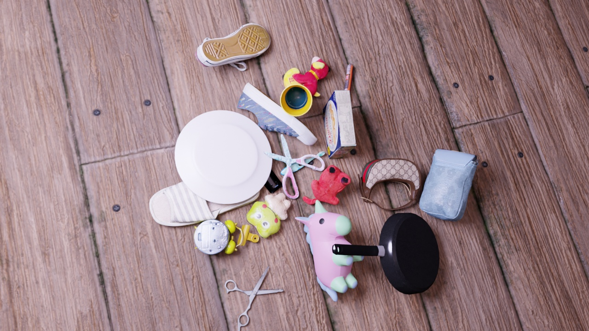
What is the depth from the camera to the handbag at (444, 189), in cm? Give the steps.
Edges: (456, 151), (438, 218)
True size parallel to the image plane ≈ 18.8 cm
Apparent size = √((456 − 438)² + (218 − 151)²) = 69 px
Focal length ≈ 420 px
Distance from the camera = focal length × true size ÷ apparent size = 420 × 18.8 ÷ 69 = 114.4 cm
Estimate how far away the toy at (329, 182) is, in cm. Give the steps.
Edges: (334, 165), (311, 205)
True size parallel to the image plane ≈ 11.9 cm
Apparent size = √((334 − 311)² + (205 − 165)²) = 46 px
Distance from the camera = focal length × true size ÷ apparent size = 420 × 11.9 ÷ 46 = 108.7 cm
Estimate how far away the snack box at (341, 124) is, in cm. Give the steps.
Edges: (335, 90), (343, 156)
True size parallel to the image plane ≈ 17.2 cm
Apparent size = √((343 − 335)² + (156 − 90)²) = 66 px
Distance from the camera = focal length × true size ÷ apparent size = 420 × 17.2 ÷ 66 = 109.5 cm
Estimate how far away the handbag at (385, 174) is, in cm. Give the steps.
Edges: (359, 186), (422, 186)
True size parallel to the image plane ≈ 16.6 cm
Apparent size = 422 − 359 = 63 px
Distance from the camera = focal length × true size ÷ apparent size = 420 × 16.6 ÷ 63 = 110.7 cm
